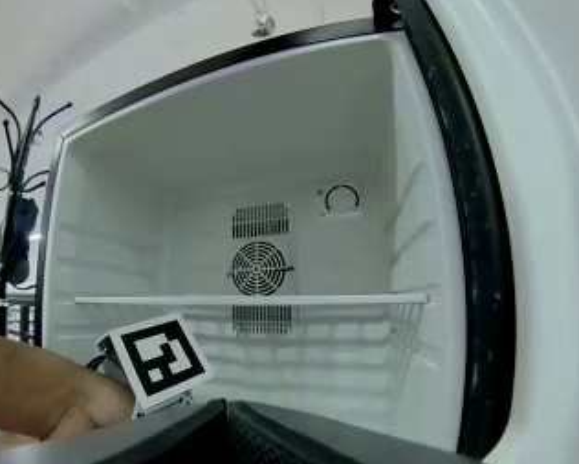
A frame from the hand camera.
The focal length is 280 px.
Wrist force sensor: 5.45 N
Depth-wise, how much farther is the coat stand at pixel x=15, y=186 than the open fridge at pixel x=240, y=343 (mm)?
288mm, approximately.
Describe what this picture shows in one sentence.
A wide-angle view looks into an open, empty white fridge, with a hand and a black-and-white square marker near the dark gripper at the bottom.
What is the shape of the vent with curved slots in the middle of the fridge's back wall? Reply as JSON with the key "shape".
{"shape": "round"}
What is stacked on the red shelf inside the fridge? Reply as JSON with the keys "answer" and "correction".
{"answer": "nothing", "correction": "The shelf is white, not red, and nothing is stacked on it."}
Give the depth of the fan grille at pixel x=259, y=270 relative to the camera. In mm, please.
Roughly 391mm.
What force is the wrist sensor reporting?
The wrist sensor is reporting 5.45 N.
